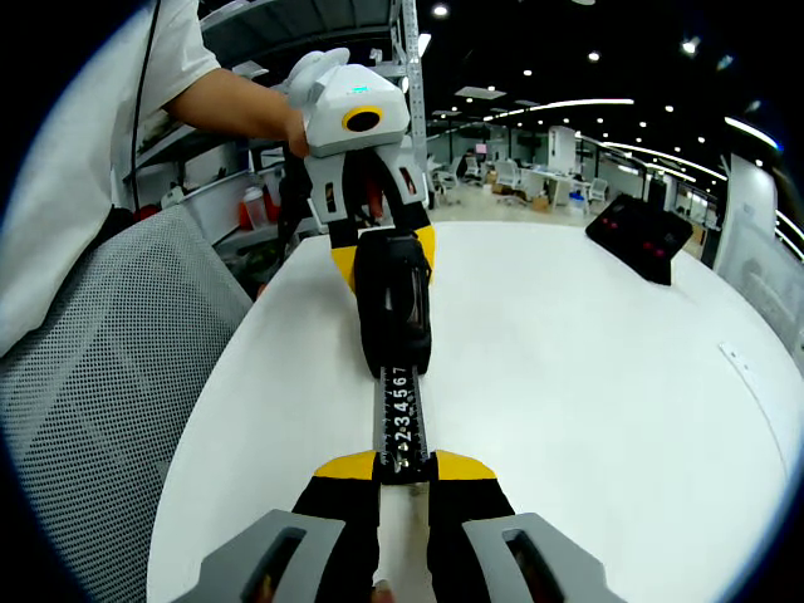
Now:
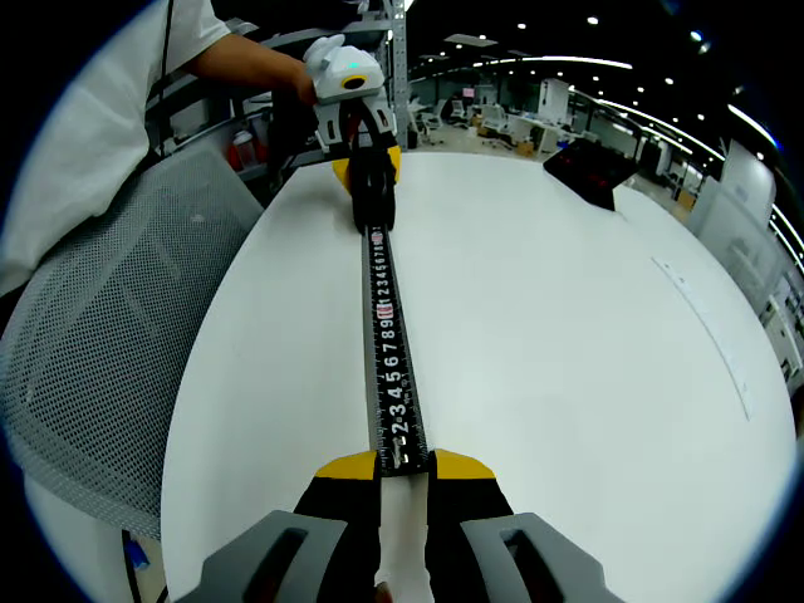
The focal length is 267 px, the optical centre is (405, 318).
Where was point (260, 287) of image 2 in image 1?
[227, 461]
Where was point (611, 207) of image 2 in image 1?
[667, 282]
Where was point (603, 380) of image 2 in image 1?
out of view
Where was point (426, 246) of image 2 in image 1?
[480, 409]
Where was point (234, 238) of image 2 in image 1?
[209, 344]
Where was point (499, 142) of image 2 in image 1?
[514, 199]
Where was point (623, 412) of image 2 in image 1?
out of view
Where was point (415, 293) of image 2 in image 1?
hidden
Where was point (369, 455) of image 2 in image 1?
on the gripper
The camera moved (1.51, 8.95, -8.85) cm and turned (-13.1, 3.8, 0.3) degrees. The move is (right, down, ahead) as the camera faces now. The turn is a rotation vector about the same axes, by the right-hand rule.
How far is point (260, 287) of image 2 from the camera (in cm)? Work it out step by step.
Same point in image 1: (227, 461)
Lens distortion: too large to triangulate
Estimated depth ≈ 21.9 cm
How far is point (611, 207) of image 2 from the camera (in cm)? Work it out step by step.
Same point in image 1: (667, 282)
Lens distortion: too large to triangulate
Estimated depth ≈ 37.0 cm
